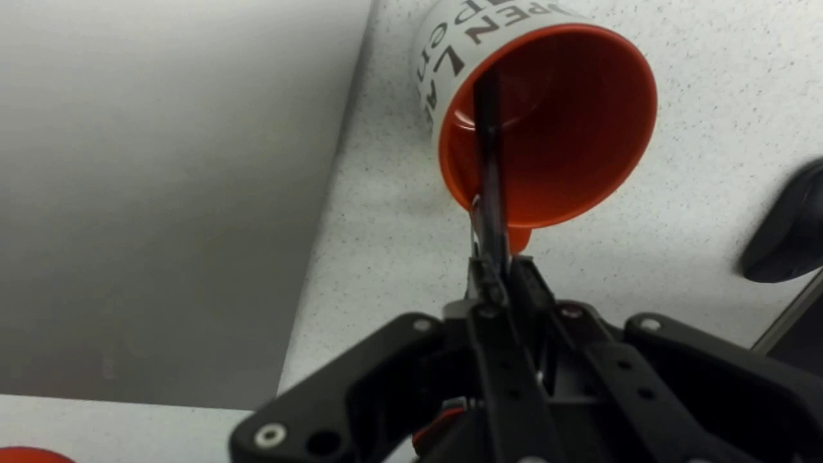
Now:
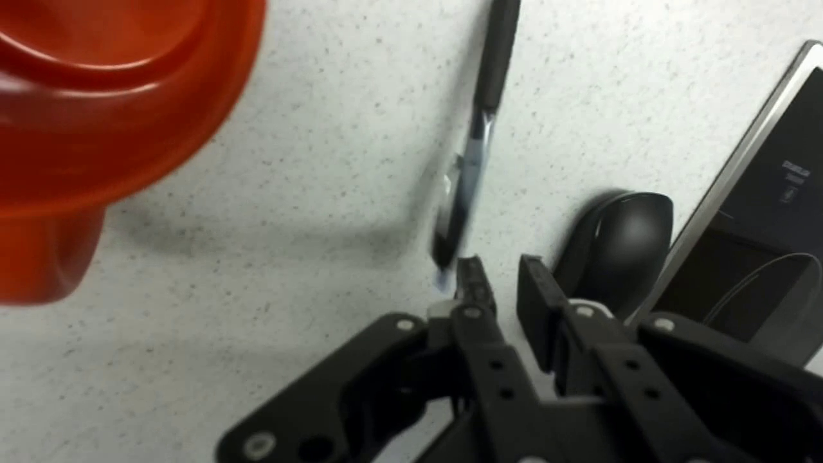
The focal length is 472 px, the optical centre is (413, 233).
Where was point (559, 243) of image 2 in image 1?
[769, 201]
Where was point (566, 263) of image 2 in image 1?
[775, 217]
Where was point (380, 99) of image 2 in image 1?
hidden
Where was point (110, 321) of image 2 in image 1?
[461, 259]
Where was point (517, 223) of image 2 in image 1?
[732, 188]
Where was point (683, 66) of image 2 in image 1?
out of view
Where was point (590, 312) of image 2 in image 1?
on the gripper
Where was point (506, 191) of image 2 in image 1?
[726, 166]
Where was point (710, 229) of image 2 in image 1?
out of view
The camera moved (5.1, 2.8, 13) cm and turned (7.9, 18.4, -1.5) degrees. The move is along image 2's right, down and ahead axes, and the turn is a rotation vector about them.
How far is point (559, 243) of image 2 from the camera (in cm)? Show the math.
Match in image 1: (769, 201)
Lens distortion: small
With the camera's turn undone = (769, 201) rotated by (-7.9, -18.4, 1.5) degrees = (572, 273)
Shift in y = 273 - 243 = 30 px
Pixels from centre = 273 - 233 = 40 px
Depth = (focal length * move down - pixels from centre * move ahead) / shift = (472 * 2.8 - 40 * 13) / 30 = (1321.6 - 520) / 30 = 801.6 / 30 = 26.7 cm
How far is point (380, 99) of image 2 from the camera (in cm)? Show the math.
Match in image 1: hidden, so can't triangulate
Estimated depth ≈ 19.0 cm
